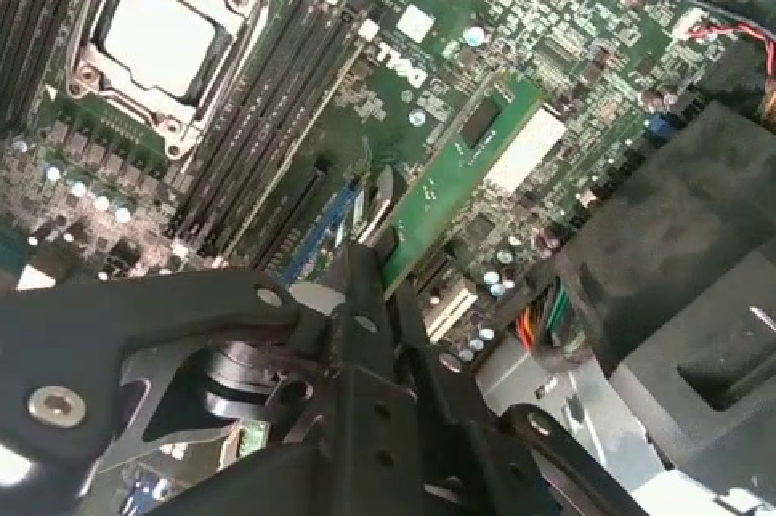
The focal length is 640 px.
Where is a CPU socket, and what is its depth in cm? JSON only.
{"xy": [170, 26], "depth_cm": 28.8}
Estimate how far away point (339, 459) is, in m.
0.083
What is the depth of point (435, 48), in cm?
29.0
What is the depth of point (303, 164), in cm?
32.5
